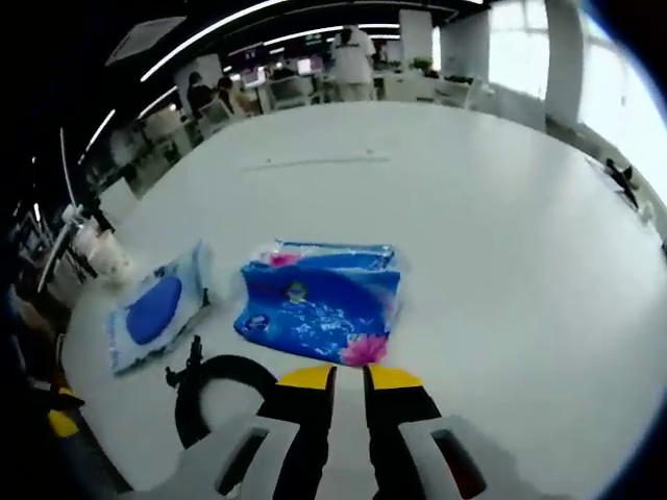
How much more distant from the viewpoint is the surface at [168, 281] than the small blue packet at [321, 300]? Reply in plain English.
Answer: The depth offset of the surface at [168, 281] relative to the small blue packet at [321, 300] is 2.9 cm.
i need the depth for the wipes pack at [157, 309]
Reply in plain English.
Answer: Relative to the camera, the wipes pack at [157, 309] sits at a depth of 18.0 cm.
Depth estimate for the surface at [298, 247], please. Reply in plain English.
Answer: In camera coordinates, the surface at [298, 247] has a depth of 22.9 cm.
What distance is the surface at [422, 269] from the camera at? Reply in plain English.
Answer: The scene depth at the surface at [422, 269] is 19.5 cm.
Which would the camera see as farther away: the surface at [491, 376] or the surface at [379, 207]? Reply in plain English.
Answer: Comparing how far the surface at [491, 376] and the surface at [379, 207] are from the camera, the farther is the surface at [379, 207].
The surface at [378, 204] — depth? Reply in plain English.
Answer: The surface at [378, 204] lies at roughly 26.1 cm from the camera.
